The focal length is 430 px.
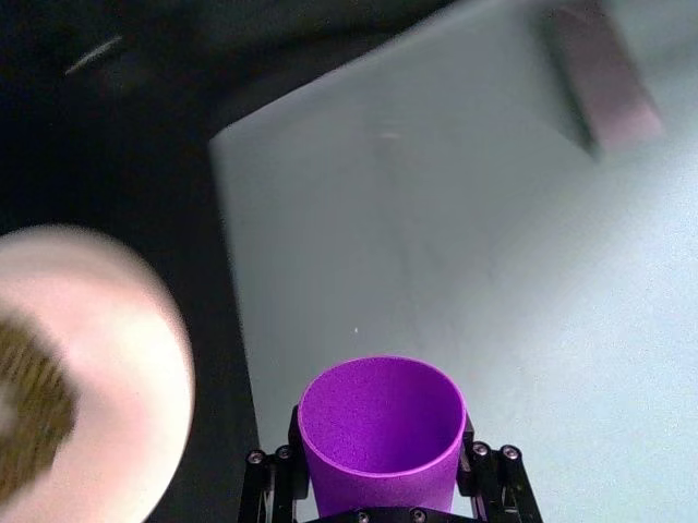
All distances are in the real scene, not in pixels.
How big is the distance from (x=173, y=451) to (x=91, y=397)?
60 mm

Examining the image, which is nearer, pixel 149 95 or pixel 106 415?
pixel 106 415

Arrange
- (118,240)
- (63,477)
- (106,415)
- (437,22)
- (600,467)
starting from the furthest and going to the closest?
(437,22)
(600,467)
(118,240)
(106,415)
(63,477)

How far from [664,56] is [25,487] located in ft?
2.969

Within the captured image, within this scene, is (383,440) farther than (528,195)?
No

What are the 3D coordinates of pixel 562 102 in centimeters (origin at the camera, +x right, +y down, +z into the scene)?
(35.0, -26.1, 69.8)

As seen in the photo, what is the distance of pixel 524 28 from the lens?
736 millimetres

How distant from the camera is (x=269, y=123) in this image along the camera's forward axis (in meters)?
0.855

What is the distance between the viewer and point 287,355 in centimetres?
76.2

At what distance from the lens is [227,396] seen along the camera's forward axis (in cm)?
40.3

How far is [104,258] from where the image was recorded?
0.211 meters

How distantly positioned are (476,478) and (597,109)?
0.709m

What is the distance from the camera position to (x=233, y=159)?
2.844 feet

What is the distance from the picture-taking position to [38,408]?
0.220 meters

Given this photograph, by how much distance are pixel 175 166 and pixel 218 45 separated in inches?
17.62

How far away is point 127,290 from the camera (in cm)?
22.8

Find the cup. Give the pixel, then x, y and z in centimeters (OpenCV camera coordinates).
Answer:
[382, 430], at (1.3, 6.5, 16.4)

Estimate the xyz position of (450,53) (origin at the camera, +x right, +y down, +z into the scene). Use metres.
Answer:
(0.184, -0.374, 0.767)
